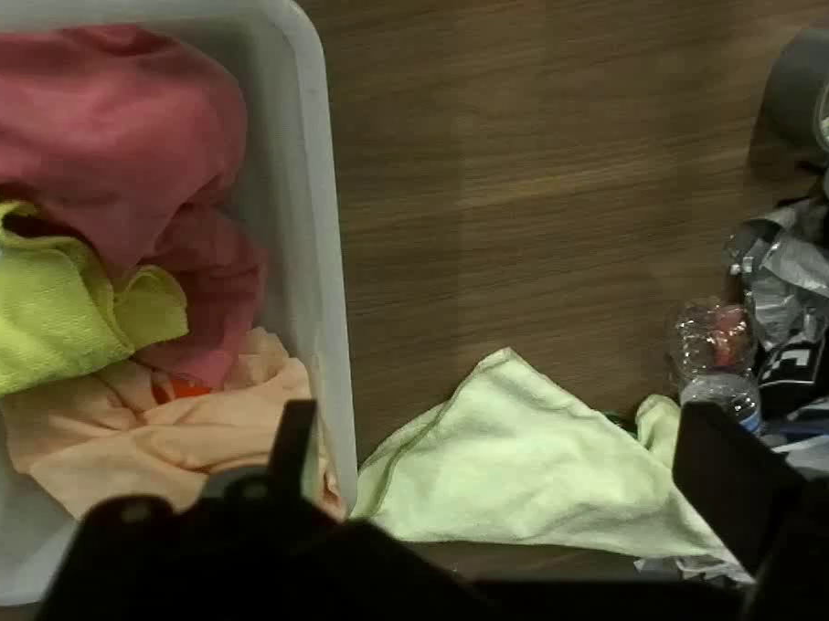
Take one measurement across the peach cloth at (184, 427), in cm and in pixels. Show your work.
Actual span: about 20.6 cm
Edge pixels: (16, 469), (310, 396)
Span in pixels = sqrt((310 - 16)^2 + (469 - 396)^2) = 303 px
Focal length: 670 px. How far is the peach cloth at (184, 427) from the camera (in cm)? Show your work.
Depth = focal length * actual span / span in pixels = 670 * 20.6 / 303 = 45.6 cm
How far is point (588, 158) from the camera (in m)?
0.497
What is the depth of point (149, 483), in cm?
42.7
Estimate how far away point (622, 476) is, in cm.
61.4
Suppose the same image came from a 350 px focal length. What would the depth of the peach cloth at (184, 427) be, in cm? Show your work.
Depth = focal length * actual span / span in pixels = 350 * 20.6 / 303 = 23.8 cm
